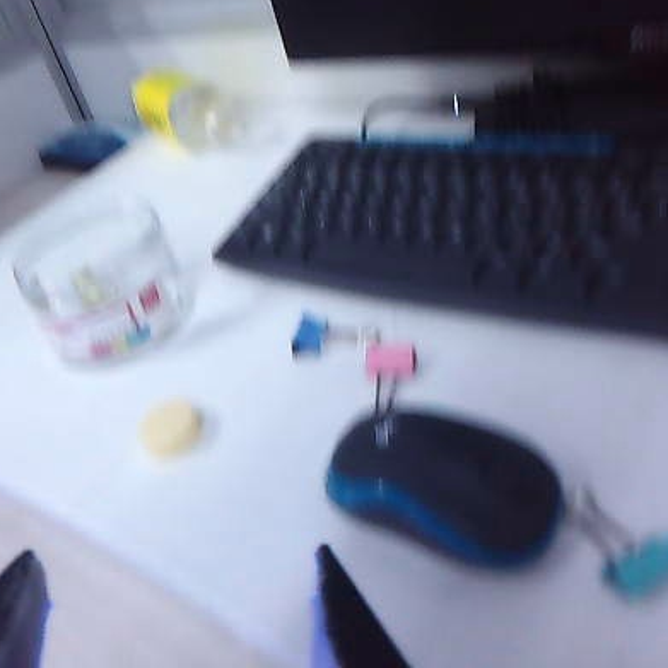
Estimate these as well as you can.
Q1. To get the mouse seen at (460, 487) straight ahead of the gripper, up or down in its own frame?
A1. down

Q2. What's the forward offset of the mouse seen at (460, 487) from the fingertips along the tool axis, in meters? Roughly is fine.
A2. approx. 0.15 m

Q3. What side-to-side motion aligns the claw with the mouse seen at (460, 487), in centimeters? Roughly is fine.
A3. right: 9 cm

